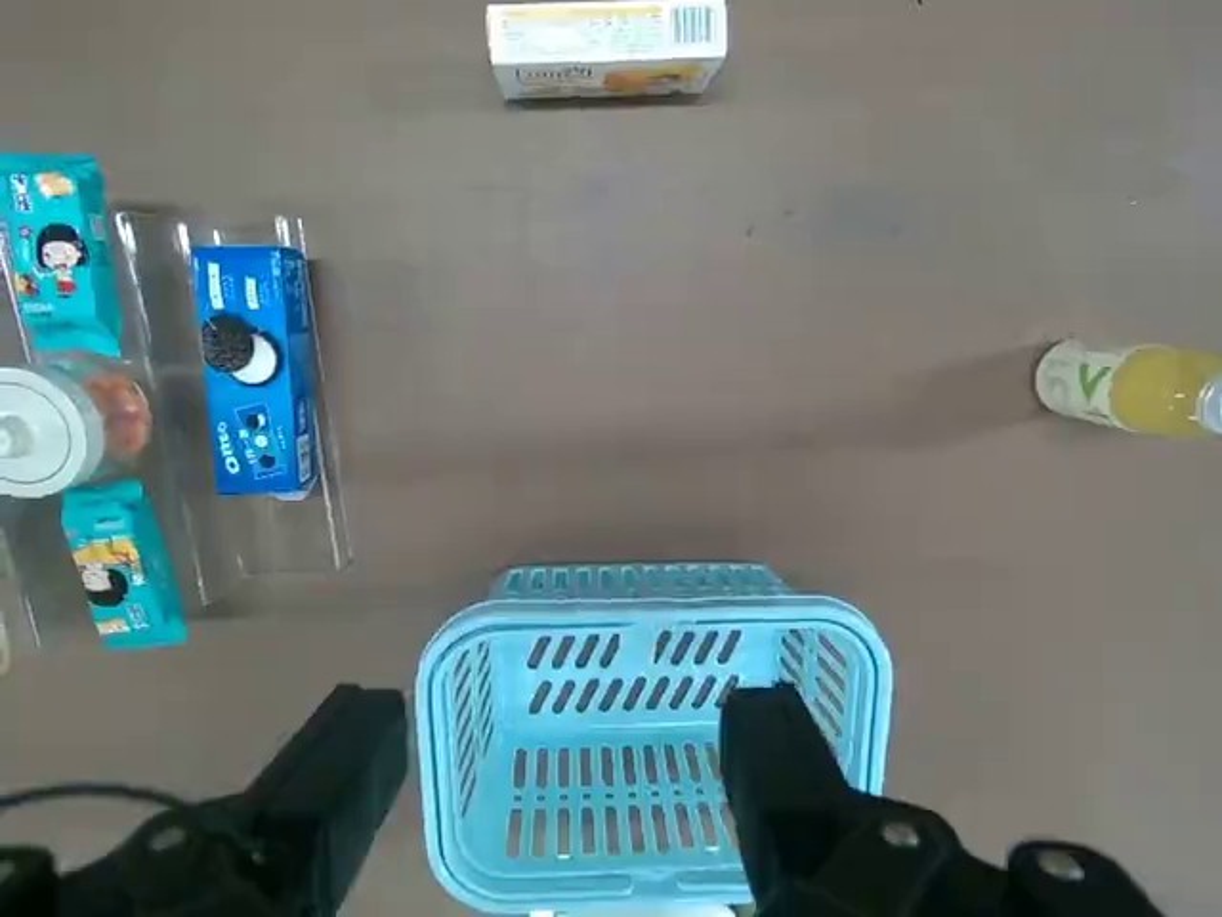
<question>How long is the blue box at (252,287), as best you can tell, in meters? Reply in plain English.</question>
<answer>The longest visible dimension of the blue box at (252,287) is 0.174 meters.</answer>
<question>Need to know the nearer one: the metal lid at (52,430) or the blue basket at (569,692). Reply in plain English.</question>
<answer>Looking at the metal lid at (52,430) and the blue basket at (569,692), what sits nearer the lens is the metal lid.</answer>
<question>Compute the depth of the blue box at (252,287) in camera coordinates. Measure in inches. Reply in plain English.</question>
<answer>Seen from the camera, the blue box at (252,287) lies at a depth of 20.1 inches.</answer>
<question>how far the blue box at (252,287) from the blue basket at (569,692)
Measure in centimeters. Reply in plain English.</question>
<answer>The real-world distance between the blue box at (252,287) and the blue basket at (569,692) is approximately 43.0 centimeters.</answer>
